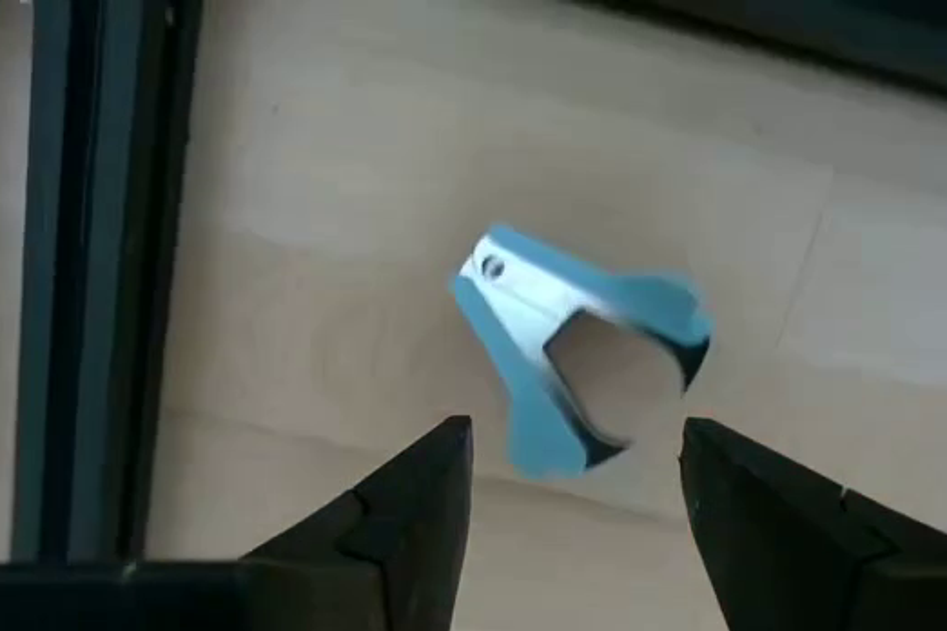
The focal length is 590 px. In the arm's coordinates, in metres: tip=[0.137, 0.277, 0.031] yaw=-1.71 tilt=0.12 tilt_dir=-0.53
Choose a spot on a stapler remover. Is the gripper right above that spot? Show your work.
Stapler remover: pixel (528, 316)
Where the gripper would land: (564, 410)
Offset right in the picture ≈ -0.007 m
Offset up in the picture ≈ 0.019 m
Picture right, in the arm's axes = (cos(yaw), sin(yaw)) = (cos(-1.71), sin(-1.71)) = (-0.139, -0.990)
Picture up, in the arm's axes = (-sin(yaw), cos(yaw)) = (0.990, -0.139)
Move = offset right × picture right + offset up × picture up = -0.007 × (-0.139, -0.990) + 0.019 × (0.990, -0.139) = (0.020, 0.004) m
Target = tip + move = (0.137, 0.277) + (0.020, 0.004) = (0.157, 0.281) m
Length of the move = √(0.020² + 0.004²) = 0.02040 m
Lined up (within 0.02 m)? 0.02040 ≥ 0.02, so no
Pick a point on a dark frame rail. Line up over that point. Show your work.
Dark frame rail: pixel (89, 272)
Where the gripper would land: (564, 410)
Offset right in the picture ≈ -0.096 m
Offset up in the picture ≈ 0.029 m
Picture right, in the arm's axes = (cos(yaw), sin(yaw)) = (cos(-1.71), sin(-1.71)) = (-0.139, -0.990)
Picture up, in the arm's axes = (-sin(yaw), cos(yaw)) = (0.990, -0.139)
Move = offset right × picture right + offset up × picture up = -0.096 × (-0.139, -0.990) + 0.029 × (0.990, -0.139) = (0.042, 0.091) m
Target = tip + move = (0.137, 0.277) + (0.042, 0.091) = (0.179, 0.368) m
Length of the move = √(0.042² + 0.091²) = 0.100 m
Lined up already (within 0.02 m)? 0.100 ≥ 0.02, so no
